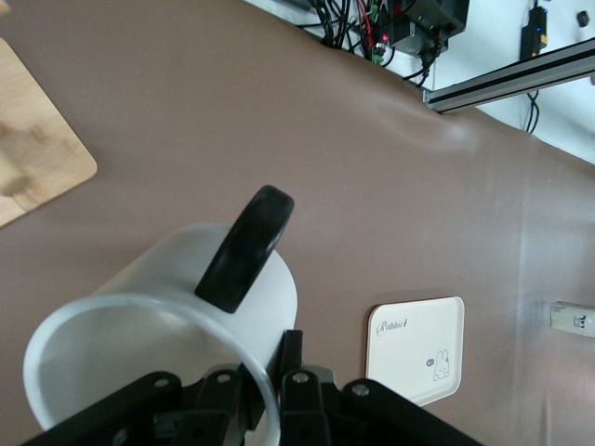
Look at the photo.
> An arrow drawn on the photo from the black handle to the mug points which way horizontally, right or left? Return JSON.
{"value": "left"}
> Reading the image from its right edge, does the mug come later than the black handle? Return JSON.
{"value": "yes"}
> With only the camera's flash as light, would the black handle receive less flash light than the mug? Return JSON.
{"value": "no"}
> If the photo is trimmed a little at a time from the bottom, which of the black handle or the mug gets cut off first? Return JSON.
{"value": "the mug"}
> Would the black handle need a longer hook than the mug to pull it in to the camera? Return JSON.
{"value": "no"}
